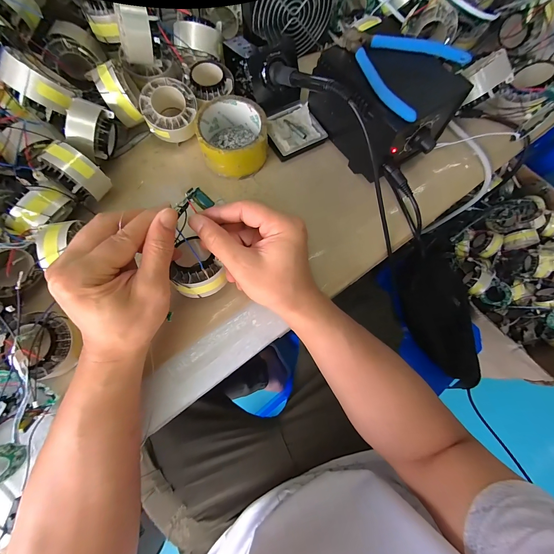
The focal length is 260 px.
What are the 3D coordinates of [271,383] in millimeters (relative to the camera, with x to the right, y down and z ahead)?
(-19, 341, 843)

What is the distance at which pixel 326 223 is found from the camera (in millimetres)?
330

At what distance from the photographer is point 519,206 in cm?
68.5

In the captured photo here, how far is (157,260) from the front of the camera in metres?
0.21

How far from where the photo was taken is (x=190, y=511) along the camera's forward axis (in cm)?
38.2

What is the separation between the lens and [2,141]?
28.1 cm

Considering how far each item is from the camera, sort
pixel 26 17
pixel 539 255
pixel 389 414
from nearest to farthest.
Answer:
pixel 389 414, pixel 26 17, pixel 539 255

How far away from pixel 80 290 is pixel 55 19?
0.41 meters

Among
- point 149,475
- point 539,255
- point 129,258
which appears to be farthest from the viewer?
point 539,255

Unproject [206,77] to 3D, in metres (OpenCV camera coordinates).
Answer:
(-0.091, -0.257, 0.341)

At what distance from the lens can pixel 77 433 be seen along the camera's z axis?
0.674ft

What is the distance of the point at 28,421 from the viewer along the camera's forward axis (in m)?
0.25

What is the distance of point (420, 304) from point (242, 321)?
42.7cm

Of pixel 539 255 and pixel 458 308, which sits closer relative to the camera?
pixel 458 308

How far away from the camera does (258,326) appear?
0.30 meters

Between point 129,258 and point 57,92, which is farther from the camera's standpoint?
point 57,92

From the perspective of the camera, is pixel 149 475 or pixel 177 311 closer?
pixel 177 311

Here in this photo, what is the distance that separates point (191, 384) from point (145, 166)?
0.924 ft

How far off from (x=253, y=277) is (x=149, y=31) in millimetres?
312

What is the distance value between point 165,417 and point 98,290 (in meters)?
0.16

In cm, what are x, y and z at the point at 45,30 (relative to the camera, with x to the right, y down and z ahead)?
(-29.4, -31.4, 33.5)

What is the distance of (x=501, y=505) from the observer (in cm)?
21.1

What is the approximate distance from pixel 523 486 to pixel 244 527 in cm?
32.5
